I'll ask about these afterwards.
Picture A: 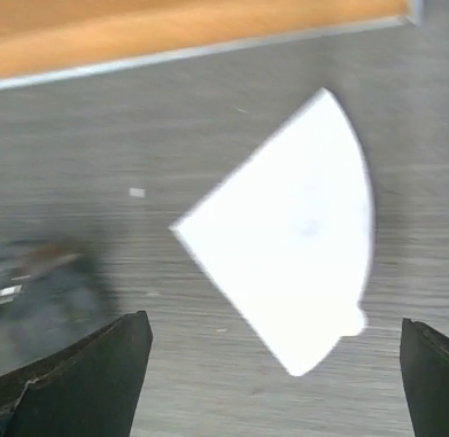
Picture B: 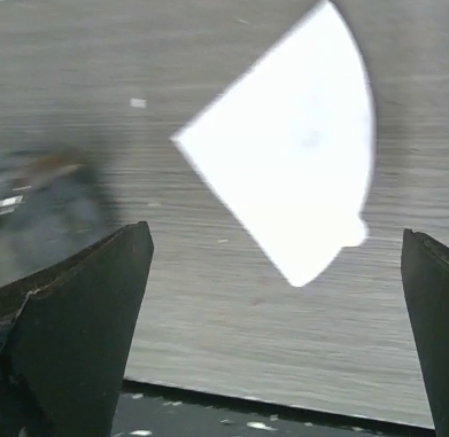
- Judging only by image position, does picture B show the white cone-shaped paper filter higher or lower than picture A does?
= higher
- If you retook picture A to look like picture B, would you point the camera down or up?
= down
